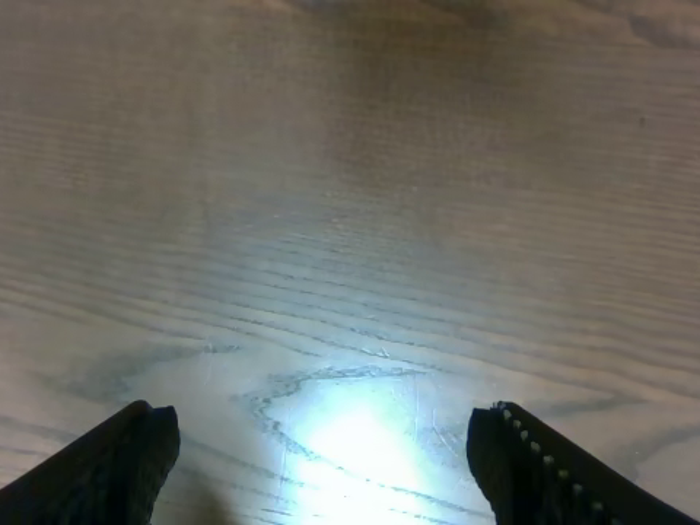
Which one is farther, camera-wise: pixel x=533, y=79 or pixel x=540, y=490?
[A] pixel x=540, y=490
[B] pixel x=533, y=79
B
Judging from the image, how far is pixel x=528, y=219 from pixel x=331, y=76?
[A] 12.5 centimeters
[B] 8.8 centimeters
A
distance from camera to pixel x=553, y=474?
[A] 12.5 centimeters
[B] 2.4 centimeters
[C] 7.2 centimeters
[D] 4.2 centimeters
C
